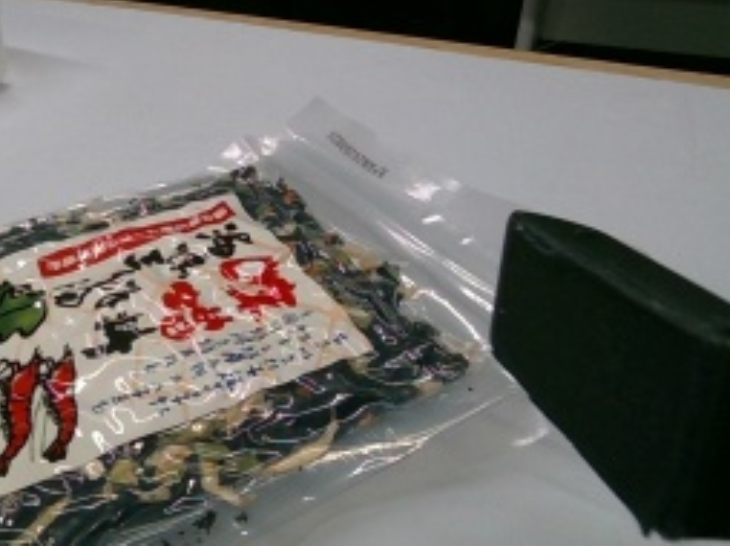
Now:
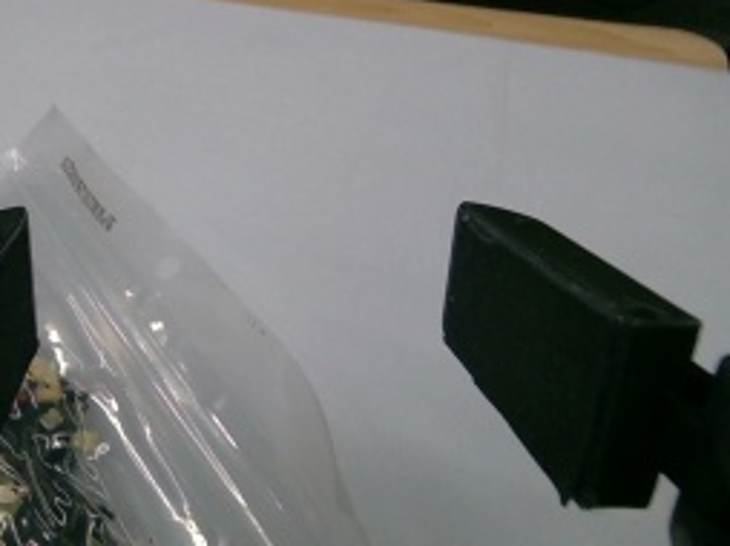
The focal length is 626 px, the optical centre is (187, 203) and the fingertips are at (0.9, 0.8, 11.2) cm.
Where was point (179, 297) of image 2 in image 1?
[464, 219]
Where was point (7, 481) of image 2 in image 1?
[355, 305]
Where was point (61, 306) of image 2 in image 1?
[356, 218]
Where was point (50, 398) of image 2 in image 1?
[370, 265]
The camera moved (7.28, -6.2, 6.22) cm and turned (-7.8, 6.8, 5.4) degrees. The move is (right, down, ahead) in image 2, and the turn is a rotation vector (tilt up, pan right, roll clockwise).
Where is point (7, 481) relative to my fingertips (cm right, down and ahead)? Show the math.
Same point in image 1: (355, 305)
Lens distortion: small
Without the rotation = (355, 305) rotated by (7.8, -6.8, -5.4) degrees = (281, 205)
Shift in y = 205 - 481 = -276 px
Pixels from centre = 205 - 203 = 2 px
Depth = (focal length * move down - pixels from centre * move ahead) / shift = (626 * (-6.2) - 2 * 6.22) / (-276) = (-3881.2 - 12.44) / (-276) = -3893.64 / (-276) = 14.1 cm
Right of the camera = (x - centre x) * depth / focal length = (7 - 187) * 14.1 / 626 = -4.1 cm
Down from the camera = (y - centre y) * depth / focal length = (481 - 203) * 14.1 / 626 = 6.3 cm
From the fingertips = (right, down, depth) - fingertips = (-4.1, 6.3, 14.1) - (0.9, 0.8, 11.2) = (-5.0, 5.5, 2.9) cm
Between the fingers? no
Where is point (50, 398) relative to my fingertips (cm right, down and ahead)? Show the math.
Same point in image 1: (370, 265)
Lens distortion: small
Without the rotation = (370, 265) rotated by (7.8, -6.8, -5.4) degrees = (292, 166)
Shift in x = 292 - 50 = 242 px
Pixels from centre = 292 - 187 = 105 px
Depth = (focal length * move right - pixels from centre * move ahead) / shift = (626 * 7.28 - 105 * 6.22) / 242 = (4557.28 - 653.1) / 242 = 3904.18 / 242 = 16.1 cm
Right of the camera = (x - centre x) * depth / focal length = (50 - 187) * 16.1 / 626 = -3.5 cm
Down from the camera = (y - centre y) * depth / focal length = (398 - 203) * 16.1 / 626 = 5.0 cm
From the fingertips = (right, down, depth) - fingertips = (-3.5, 5.0, 16.1) - (0.9, 0.8, 11.2) = (-4.4, 4.2, 4.9) cm
Between the fingers? no
